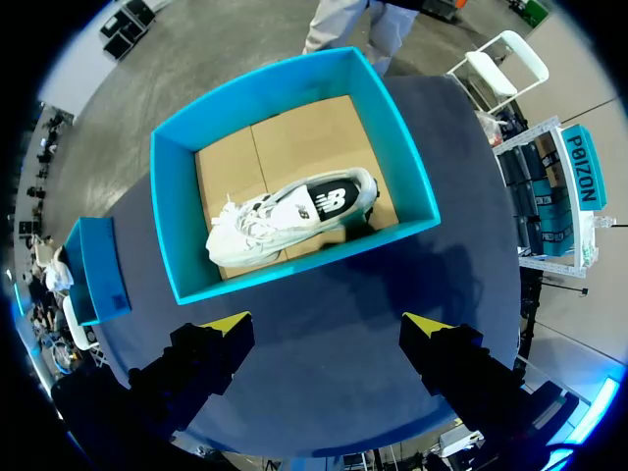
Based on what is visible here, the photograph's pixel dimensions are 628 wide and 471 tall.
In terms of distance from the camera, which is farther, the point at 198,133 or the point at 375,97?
the point at 198,133

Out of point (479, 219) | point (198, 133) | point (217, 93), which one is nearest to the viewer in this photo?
point (217, 93)

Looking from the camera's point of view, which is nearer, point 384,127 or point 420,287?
point 384,127

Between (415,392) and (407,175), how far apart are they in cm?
48.6

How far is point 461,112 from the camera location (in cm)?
34.8

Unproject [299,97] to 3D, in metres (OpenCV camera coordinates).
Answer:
(-0.053, -0.272, 0.321)

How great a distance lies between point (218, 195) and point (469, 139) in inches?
22.09

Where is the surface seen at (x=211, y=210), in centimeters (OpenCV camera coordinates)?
(-23.2, -6.1, 36.3)

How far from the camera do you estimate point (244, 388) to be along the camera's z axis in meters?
0.380

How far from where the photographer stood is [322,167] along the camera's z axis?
0.357 m

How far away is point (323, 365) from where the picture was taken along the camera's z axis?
14.65 inches

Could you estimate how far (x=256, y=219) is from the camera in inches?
10.73

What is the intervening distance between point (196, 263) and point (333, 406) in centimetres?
43.4

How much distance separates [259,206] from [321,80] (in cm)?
25.1

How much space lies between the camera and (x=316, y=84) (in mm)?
296

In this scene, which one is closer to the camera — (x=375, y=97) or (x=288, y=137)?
(x=375, y=97)

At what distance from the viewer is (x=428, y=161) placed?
0.355 meters

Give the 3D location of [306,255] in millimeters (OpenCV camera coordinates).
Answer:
(-34, 23, 332)

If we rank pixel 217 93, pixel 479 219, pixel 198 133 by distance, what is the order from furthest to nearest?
pixel 479 219, pixel 198 133, pixel 217 93

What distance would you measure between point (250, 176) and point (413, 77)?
44.5cm

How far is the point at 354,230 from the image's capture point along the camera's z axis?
362 mm

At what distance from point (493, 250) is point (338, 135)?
1.365ft

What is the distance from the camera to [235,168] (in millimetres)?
359
